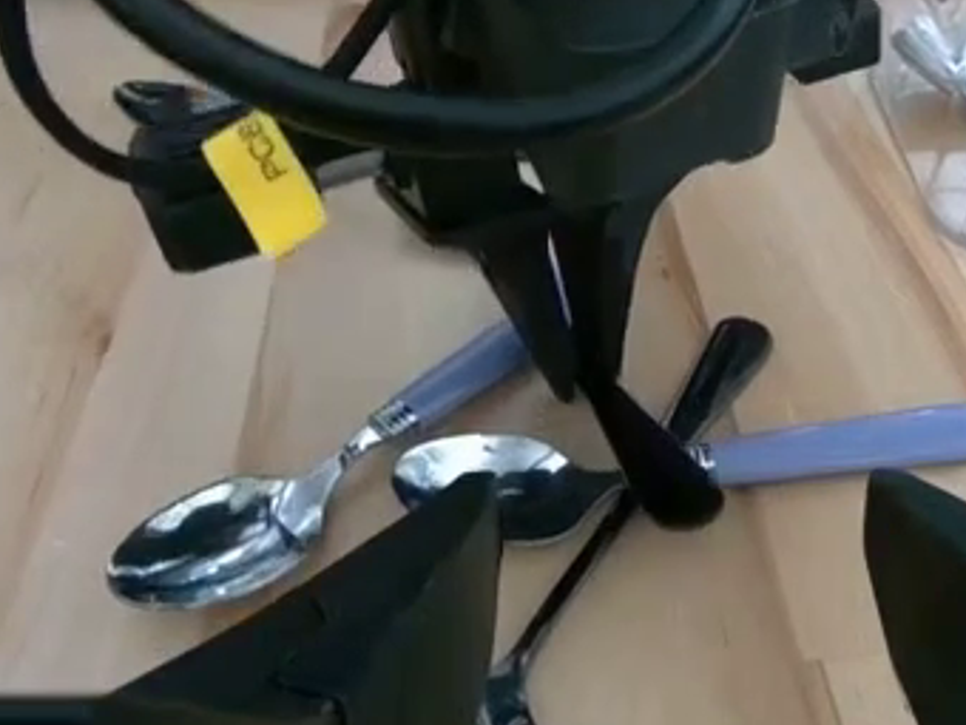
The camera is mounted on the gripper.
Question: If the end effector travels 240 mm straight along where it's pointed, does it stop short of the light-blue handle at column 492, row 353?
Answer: no

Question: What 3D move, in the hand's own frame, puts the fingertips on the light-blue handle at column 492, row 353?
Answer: 45 mm left; 43 mm down; 160 mm forward

